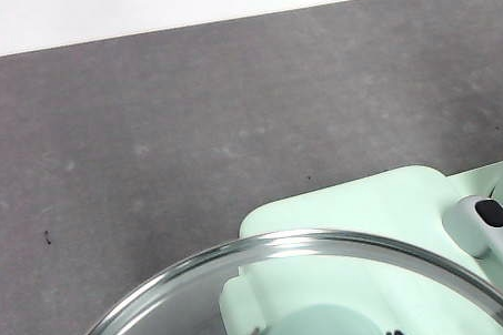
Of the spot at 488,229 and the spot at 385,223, the spot at 488,229 is higher.
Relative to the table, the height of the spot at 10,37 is 1.8 centimeters.
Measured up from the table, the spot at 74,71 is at 0.0 centimeters.
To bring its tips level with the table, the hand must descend 23.2 centimeters.
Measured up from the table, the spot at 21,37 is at 1.6 centimeters.
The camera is 35.3 centimeters above the table.
